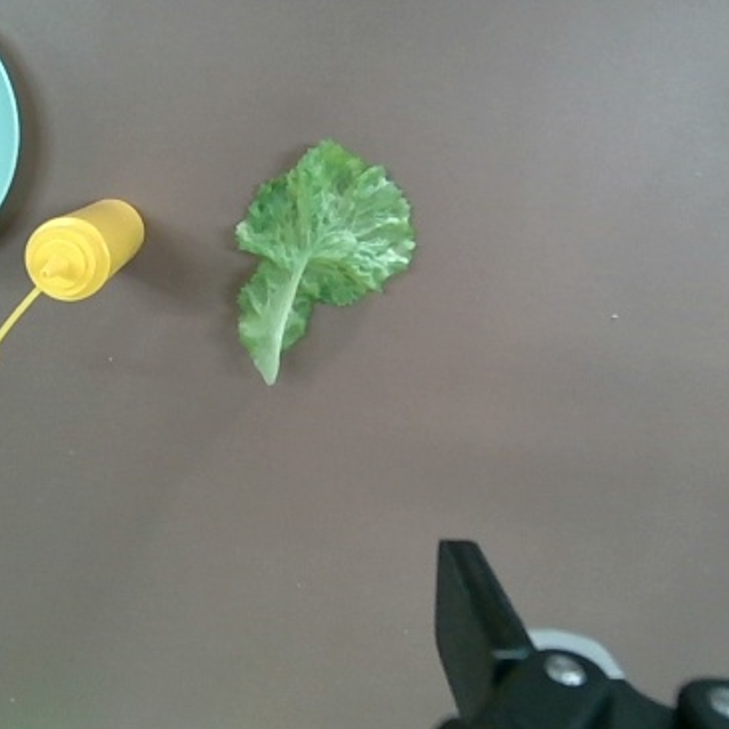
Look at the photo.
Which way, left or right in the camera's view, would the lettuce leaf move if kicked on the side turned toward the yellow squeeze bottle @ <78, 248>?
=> right
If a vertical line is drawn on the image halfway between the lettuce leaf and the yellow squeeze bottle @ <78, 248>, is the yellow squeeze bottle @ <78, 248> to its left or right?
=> left
